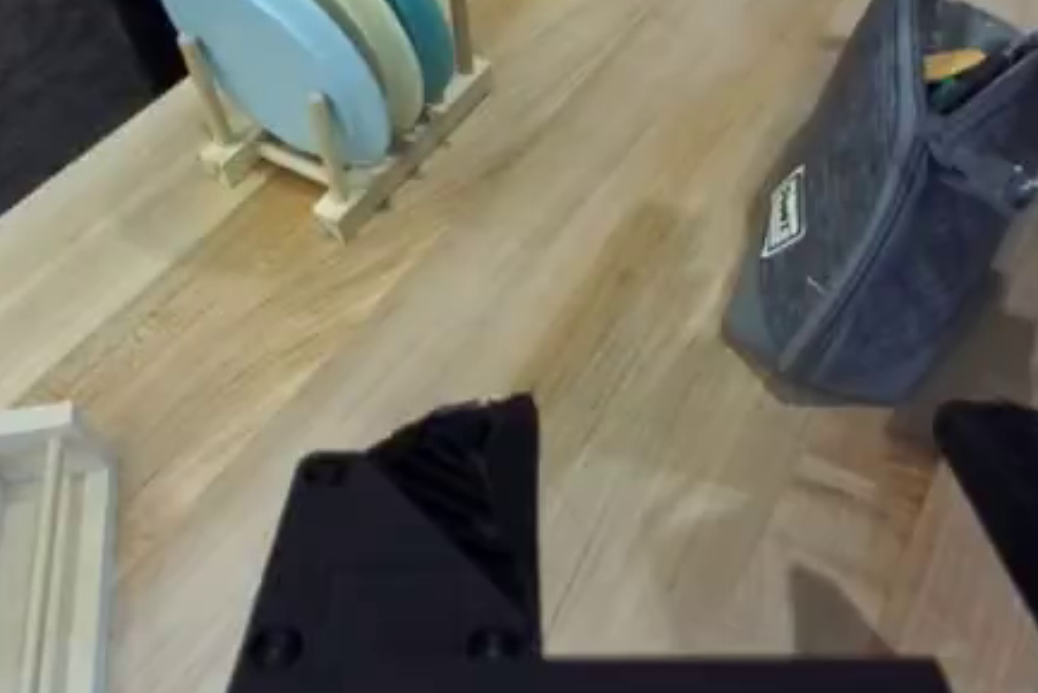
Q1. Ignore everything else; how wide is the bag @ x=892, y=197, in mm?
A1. Probably around 87 mm.

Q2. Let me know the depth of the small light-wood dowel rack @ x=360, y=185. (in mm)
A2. I'd say 393 mm.

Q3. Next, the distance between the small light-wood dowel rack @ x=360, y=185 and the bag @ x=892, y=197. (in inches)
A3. Looks like 8.8 in.

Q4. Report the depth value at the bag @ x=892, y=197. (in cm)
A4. Around 29.5 cm.

